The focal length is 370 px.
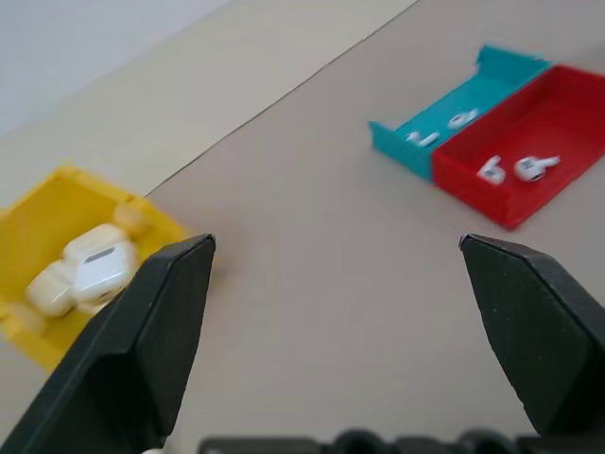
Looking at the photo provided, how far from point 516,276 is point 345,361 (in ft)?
0.543

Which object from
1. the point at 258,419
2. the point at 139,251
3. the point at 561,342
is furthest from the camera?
the point at 139,251

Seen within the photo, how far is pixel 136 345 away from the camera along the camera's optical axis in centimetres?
5.9

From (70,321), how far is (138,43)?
549 millimetres

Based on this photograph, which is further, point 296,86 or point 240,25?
point 240,25

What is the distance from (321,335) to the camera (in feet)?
0.793

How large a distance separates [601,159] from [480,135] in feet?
0.273

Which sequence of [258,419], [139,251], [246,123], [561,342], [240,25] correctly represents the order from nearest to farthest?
1. [561,342]
2. [258,419]
3. [139,251]
4. [246,123]
5. [240,25]

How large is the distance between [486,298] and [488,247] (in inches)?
0.49

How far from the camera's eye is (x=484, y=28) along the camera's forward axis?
1.393 feet

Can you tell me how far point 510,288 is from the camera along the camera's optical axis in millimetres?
80

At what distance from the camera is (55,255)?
331 millimetres

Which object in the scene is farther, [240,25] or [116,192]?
[240,25]

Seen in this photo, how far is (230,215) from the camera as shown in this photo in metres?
0.340

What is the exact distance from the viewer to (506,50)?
345 millimetres

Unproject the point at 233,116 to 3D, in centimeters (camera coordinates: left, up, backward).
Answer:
(8.4, 13.5, -45.0)

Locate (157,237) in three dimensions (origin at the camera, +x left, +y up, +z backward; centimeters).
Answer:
(11.0, -0.7, -28.0)

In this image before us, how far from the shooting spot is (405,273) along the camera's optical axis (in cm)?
25.2

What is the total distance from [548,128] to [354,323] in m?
0.225

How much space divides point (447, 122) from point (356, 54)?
19.4cm

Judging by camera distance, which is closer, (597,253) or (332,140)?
(597,253)

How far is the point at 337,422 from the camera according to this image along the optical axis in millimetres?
206

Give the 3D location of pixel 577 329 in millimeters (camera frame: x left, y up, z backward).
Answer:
(-46, -17, -61)
